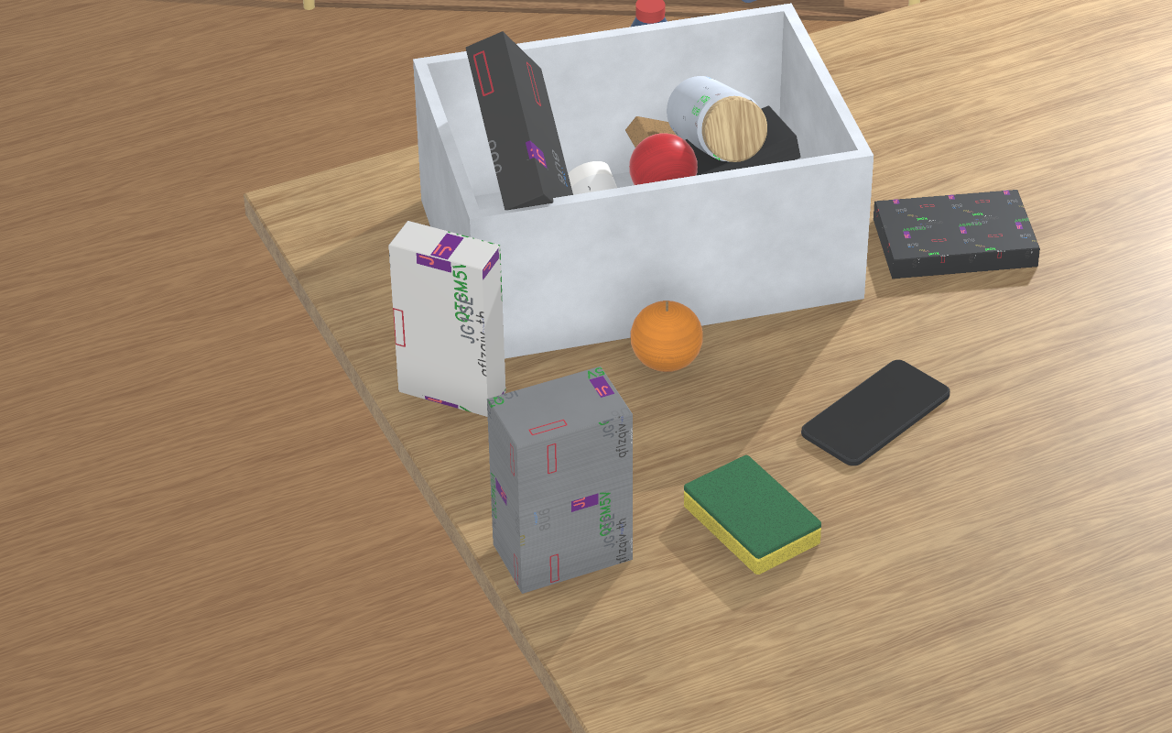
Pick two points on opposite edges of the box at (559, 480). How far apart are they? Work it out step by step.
True size ≈ 12.0 cm
Opposite edges: (491, 483), (632, 477)
Apparent size = √((632 - 491)² + (483 - 477)²) = 141 px
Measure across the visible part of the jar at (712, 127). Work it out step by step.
True size ≈ 6.3 cm
Opposite edges: (702, 149), (732, 89)
Apparent size = √((732 - 702)² + (149 - 89)²) = 67 px
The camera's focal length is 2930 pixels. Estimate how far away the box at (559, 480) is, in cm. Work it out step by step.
Depth = focal length × true size / apparent size = 2930 × 12.0 / 141 = 249.4 cm
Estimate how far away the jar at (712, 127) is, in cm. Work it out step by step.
Depth = focal length × true size / apparent size = 2930 × 6.3 / 67 = 275.5 cm
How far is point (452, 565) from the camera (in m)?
3.418
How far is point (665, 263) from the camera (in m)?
2.719
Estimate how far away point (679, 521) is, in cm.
257.6
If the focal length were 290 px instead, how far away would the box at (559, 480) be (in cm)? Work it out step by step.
Depth = focal length × true size / apparent size = 290 × 12.0 / 141 = 24.7 cm
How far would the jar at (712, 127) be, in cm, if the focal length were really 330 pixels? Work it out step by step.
Depth = focal length × true size / apparent size = 330 × 6.3 / 67 = 31.0 cm
